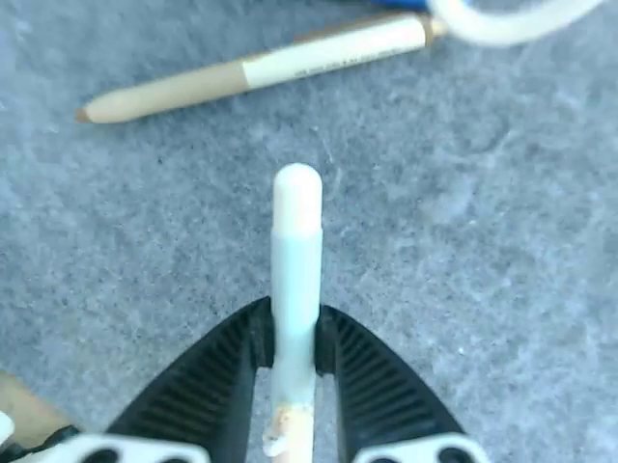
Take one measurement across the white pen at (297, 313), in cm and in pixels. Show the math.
Physical size: about 1.3 cm
Opposite edges: (272, 312), (318, 314)
Size in the image = sqrt((318 - 272)^2 + (314 - 312)^2) = 46 px
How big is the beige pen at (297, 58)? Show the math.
Physical size: about 14.0 cm
Opposite edges: (74, 117), (436, 22)
Size in the image = sqrt((436 - 74)^2 + (117 - 22)^2) = 374 px
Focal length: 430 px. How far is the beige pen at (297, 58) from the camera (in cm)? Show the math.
Depth = focal length * physical size / size in the image = 430 * 14.0 / 374 = 16.1 cm
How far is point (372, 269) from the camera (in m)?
0.170
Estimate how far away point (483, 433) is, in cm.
17.6
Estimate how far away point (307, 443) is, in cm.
12.9
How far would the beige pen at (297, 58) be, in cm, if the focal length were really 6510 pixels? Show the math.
Depth = focal length * physical size / size in the image = 6510 * 14.0 / 374 = 243.7 cm
